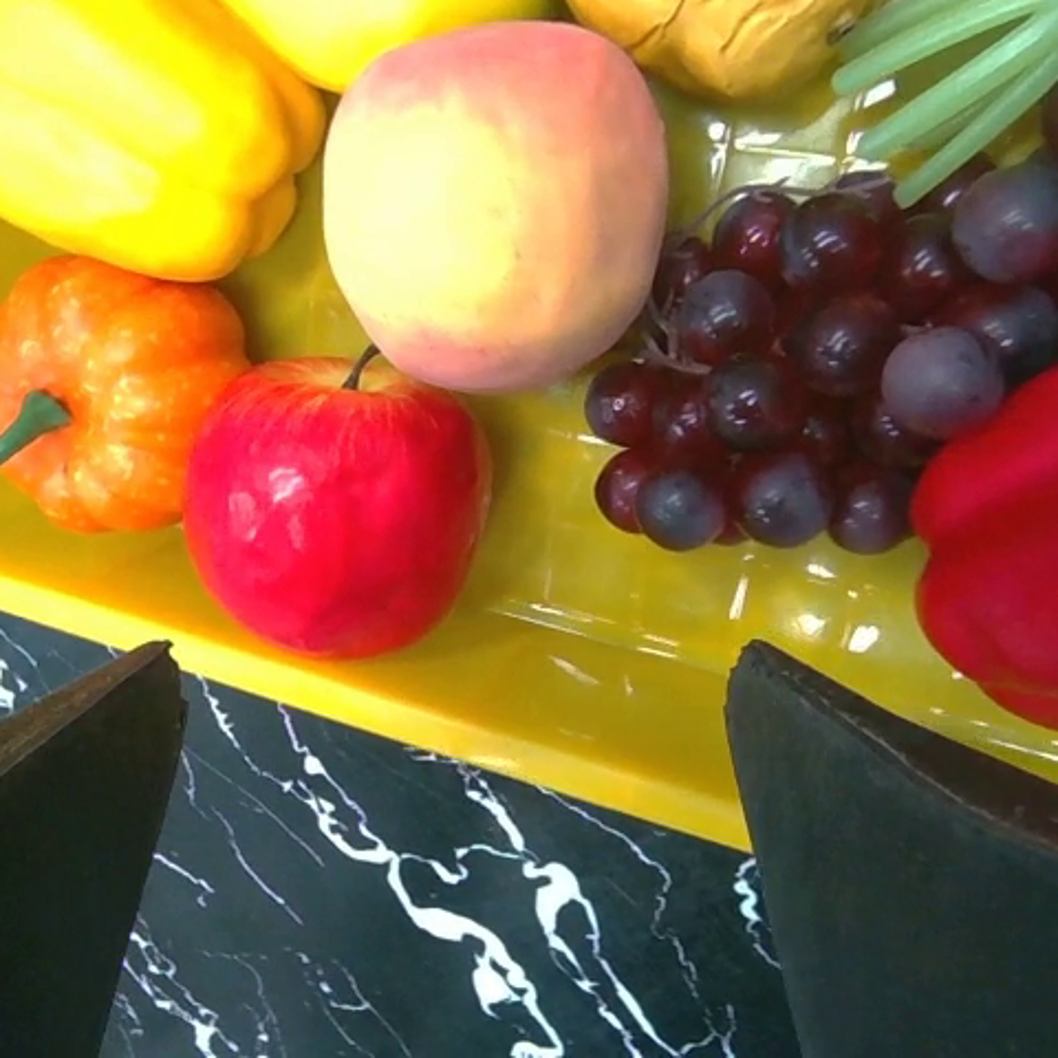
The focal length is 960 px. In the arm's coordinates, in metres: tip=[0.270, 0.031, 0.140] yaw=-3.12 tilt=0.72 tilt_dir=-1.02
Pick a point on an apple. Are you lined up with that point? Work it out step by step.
Apple: at (333, 497)
Going straight down, the gripper lands at: (616, 489)
Gap right in the picture ~ -0.046 m
Gap up in the picture ~ 0.009 m
Picture right, in the arm's axes = (cos(yaw), sin(yaw)) = (cos(-3.12), sin(-3.12)) = (-1.000, -0.022)
Picture up, in the arm's axes = (-sin(yaw), cos(yaw)) = (0.022, -1.000)
Move = gap right * picture right + gap up * picture up = -0.046 * (-1.000, -0.022) + 0.009 * (0.022, -1.000) = (0.046, -0.008) m
Target = tip + move = (0.270, 0.031) + (0.046, -0.008) = (0.316, 0.023) m
Length of the move = sqrt(0.046**2 + (-0.008)**2) = 0.047 m
Lined up (within 0.02 m)? 0.047 >= 0.02, so no
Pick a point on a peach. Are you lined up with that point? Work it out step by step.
Peach: at (501, 199)
Going straight down, the gripper lands at: (616, 489)
Gap right in the picture ~ -0.003 m
Gap up in the picture ~ 0.070 m
Picture right, in the arm's axes = (cos(yaw), sin(yaw)) = (cos(-3.12), sin(-3.12)) = (-1.000, -0.022)
Picture up, in the arm's axes = (-sin(yaw), cos(yaw)) = (0.022, -1.000)
Move = gap right * picture right + gap up * picture up = -0.003 * (-1.000, -0.022) + 0.070 * (0.022, -1.000) = (0.005, -0.070) m
Target = tip + move = (0.270, 0.031) + (0.005, -0.070) = (0.275, -0.039) m
Length of the move = sqrt(0.005**2 + (-0.070)**2) = 0.070 m
Lined up (within 0.02 m)? 0.070 >= 0.02, so no
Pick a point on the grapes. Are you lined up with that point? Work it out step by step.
Grapes: at (832, 331)
Going straight down, the gripper lands at: (616, 489)
Gap right in the picture ~ 0.054 m
Gap up in the picture ~ 0.046 m
Picture right, in the arm's axes = (cos(yaw), sin(yaw)) = (cos(-3.12), sin(-3.12)) = (-1.000, -0.022)
Picture up, in the arm's axes = (-sin(yaw), cos(yaw)) = (0.022, -1.000)
Move = gap right * picture right + gap up * picture up = 0.054 * (-1.000, -0.022) + 0.046 * (0.022, -1.000) = (-0.053, -0.047) m
Target = tip + move = (0.270, 0.031) + (-0.053, -0.047) = (0.217, -0.016) m
Length of the move = sqrt((-0.053)**2 + (-0.047)**2) = 0.071 m
Lined up (within 0.02 m)? 0.071 >= 0.02, so no
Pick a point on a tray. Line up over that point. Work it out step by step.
Tray: at (565, 706)
Going straight down, the gripper lands at: (616, 489)
Gap right in the picture ~ 0.000 m
Gap up in the picture ~ -0.048 m
Picture right, in the arm's axes = (cos(yaw), sin(yaw)) = (cos(-3.12), sin(-3.12)) = (-1.000, -0.022)
Picture up, in the arm's axes = (-sin(yaw), cos(yaw)) = (0.022, -1.000)
Move = gap right * picture right + gap up * picture up = 0.000 * (-1.000, -0.022) + (-0.048) * (0.022, -1.000) = (-0.001, 0.048) m
Target = tip + move = (0.270, 0.031) + (-0.001, 0.048) = (0.269, 0.079) m
Length of the move = sqrt((-0.001)**2 + 0.048**2) = 0.048 m
Lined up already (within 0.02 m)? 0.048 >= 0.02, so no
